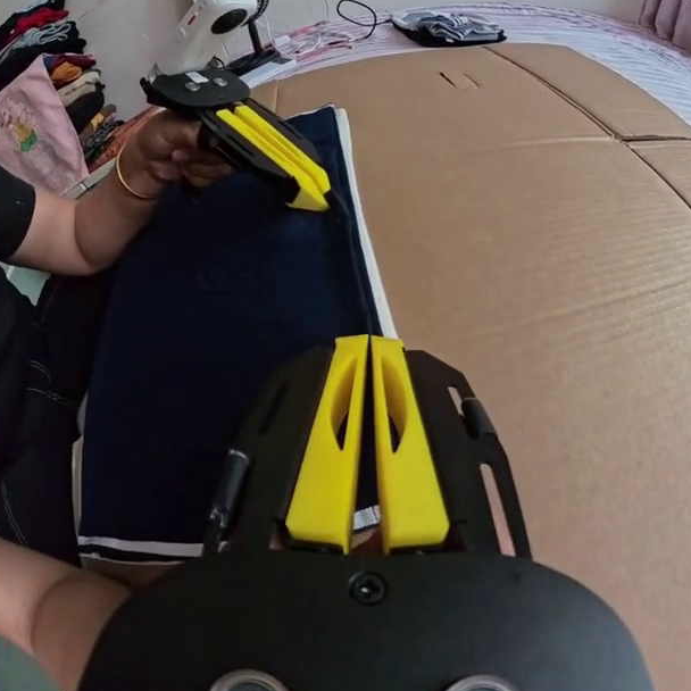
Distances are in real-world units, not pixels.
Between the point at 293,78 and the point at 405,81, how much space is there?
15.71 inches

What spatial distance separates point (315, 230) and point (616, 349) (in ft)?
1.11

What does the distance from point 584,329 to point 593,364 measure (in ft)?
0.12

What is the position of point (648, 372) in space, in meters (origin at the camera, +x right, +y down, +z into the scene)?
(0.284, 0.026, 0.219)

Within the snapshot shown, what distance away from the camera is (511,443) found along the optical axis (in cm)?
23.0

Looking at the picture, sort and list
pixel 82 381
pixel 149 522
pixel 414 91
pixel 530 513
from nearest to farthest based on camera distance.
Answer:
1. pixel 530 513
2. pixel 149 522
3. pixel 82 381
4. pixel 414 91

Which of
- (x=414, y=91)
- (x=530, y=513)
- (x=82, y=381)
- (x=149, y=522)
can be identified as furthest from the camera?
(x=414, y=91)

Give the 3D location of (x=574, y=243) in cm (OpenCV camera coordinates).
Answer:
(26.3, -11.8, 30.2)

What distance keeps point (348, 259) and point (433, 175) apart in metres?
0.21

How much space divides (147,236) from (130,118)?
1.83 metres

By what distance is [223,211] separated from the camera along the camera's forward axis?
433 millimetres

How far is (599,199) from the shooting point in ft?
1.06

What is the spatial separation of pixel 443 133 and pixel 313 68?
2.404 ft

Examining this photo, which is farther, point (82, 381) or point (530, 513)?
point (82, 381)

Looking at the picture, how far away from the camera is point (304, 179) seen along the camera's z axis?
1.061 ft

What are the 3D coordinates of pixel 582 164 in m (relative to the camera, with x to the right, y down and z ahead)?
(0.359, -0.278, 0.360)

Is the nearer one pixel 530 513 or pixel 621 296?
pixel 530 513

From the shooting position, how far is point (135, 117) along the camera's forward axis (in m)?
1.37

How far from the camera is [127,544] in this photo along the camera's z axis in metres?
0.25

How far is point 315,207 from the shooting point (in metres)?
0.35

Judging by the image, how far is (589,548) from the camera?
173 mm

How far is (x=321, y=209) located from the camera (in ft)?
1.17

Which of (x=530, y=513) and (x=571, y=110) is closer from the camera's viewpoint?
(x=530, y=513)
